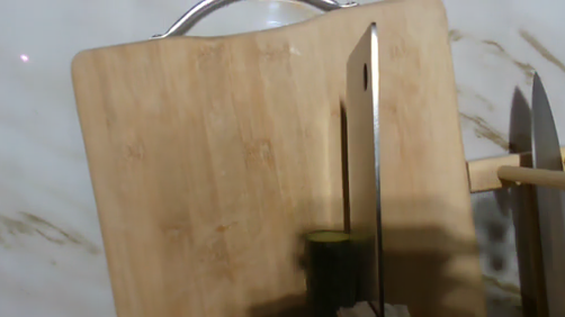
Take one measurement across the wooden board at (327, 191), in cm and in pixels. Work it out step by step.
True span ~ 23.4 cm
Edges: (101, 230), (465, 169)
Span in the image = sqrt((465 - 101)**2 + (230 - 169)**2) = 369 px
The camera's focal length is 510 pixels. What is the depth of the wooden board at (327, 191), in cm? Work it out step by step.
Distance = focal length * true span / span in the image = 510 * 23.4 / 369 = 32.3 cm
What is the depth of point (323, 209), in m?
0.324
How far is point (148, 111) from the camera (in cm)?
32.0
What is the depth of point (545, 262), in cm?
30.4
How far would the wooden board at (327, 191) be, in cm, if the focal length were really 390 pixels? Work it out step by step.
Distance = focal length * true span / span in the image = 390 * 23.4 / 369 = 24.7 cm
